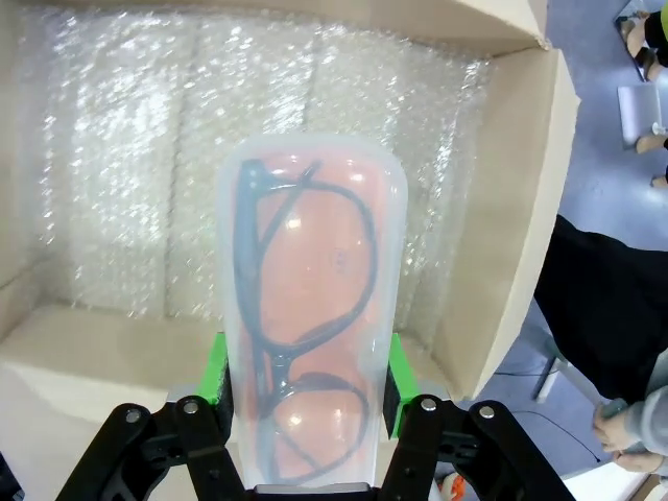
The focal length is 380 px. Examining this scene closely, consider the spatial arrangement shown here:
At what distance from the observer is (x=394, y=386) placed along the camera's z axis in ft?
0.386

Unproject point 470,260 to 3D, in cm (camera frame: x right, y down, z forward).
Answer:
(10.0, 0.1, 26.8)

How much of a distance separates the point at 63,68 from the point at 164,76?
9.1 cm

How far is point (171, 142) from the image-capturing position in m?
0.253

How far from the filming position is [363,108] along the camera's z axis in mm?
264

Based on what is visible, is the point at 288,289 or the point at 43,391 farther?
the point at 43,391

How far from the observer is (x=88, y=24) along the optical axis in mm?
200

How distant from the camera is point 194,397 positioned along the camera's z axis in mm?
101

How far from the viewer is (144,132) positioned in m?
0.247

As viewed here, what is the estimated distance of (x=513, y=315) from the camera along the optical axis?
0.243 metres

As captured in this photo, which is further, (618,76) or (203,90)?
(618,76)

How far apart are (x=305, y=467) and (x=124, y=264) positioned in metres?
0.230

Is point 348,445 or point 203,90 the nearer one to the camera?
point 348,445

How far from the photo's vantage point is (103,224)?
0.263 meters

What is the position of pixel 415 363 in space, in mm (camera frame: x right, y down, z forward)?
(65, 84, 290)

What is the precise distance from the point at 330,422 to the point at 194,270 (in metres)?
0.202

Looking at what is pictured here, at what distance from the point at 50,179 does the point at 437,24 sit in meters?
0.307
